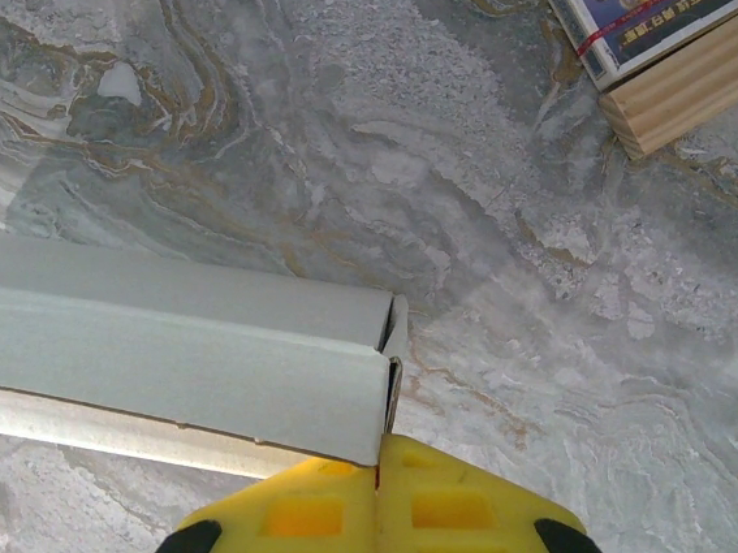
the point at (270, 458)-to-point at (724, 419) depth gap (centimeters): 12.9
depth reading for the point at (518, 68) (centimeters): 21.6
the point at (147, 216) z-depth (centimeters): 23.5
direct distance the point at (724, 419)–the point at (518, 68) (centimeters): 17.7
the point at (595, 215) range from camera (centimeters): 21.8
the point at (112, 250) z distance from camera (centimeters): 22.5
the point at (224, 77) z distance from camera (centimeters): 22.7
the point at (147, 216) ↔ the point at (224, 77) distance (centimeters): 7.3
